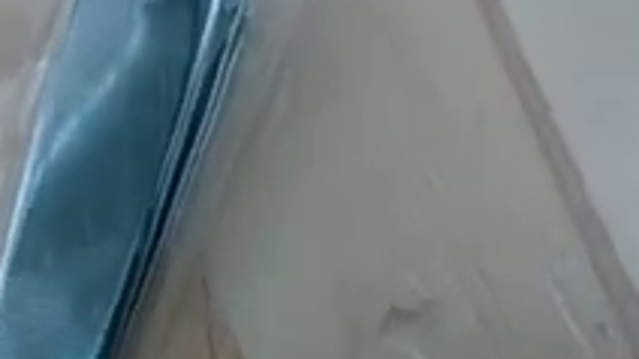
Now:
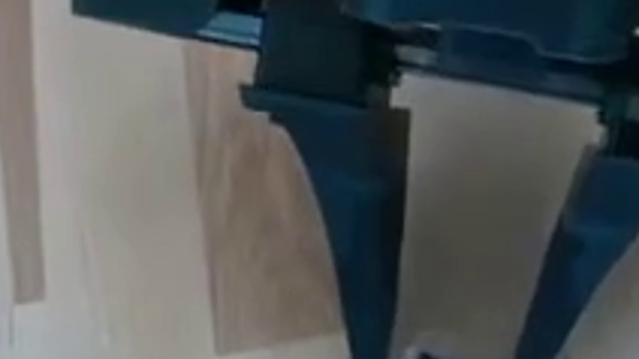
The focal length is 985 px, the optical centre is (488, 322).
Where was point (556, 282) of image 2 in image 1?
moved
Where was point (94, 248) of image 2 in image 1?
out of view
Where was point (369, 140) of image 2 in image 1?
moved
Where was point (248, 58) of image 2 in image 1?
out of view
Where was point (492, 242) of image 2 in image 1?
out of view
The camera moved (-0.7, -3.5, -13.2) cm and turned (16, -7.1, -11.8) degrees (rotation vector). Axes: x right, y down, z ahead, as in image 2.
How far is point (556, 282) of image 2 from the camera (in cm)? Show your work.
Match in image 1: it moved, so can't triangulate
Estimated depth ≈ 22.3 cm
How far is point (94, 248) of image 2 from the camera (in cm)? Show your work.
Match in image 1: out of view, so can't triangulate
Estimated depth ≈ 26.7 cm
